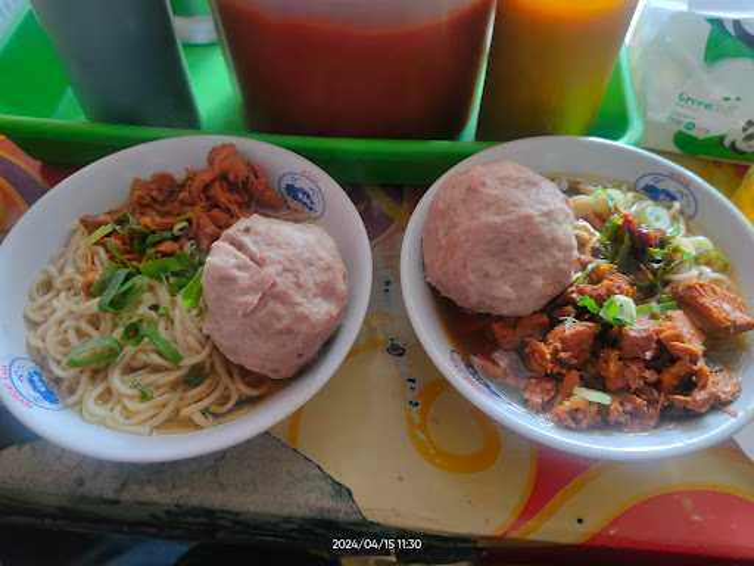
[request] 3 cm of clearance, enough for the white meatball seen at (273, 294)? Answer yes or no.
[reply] No.
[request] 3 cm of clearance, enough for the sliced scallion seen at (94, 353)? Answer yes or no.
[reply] Yes.
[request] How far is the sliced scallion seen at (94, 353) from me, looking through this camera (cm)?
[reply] 41 cm.
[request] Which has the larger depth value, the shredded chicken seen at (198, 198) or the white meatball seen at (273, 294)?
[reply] The shredded chicken.
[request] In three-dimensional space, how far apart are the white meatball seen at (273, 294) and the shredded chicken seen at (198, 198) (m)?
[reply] 0.09 m.
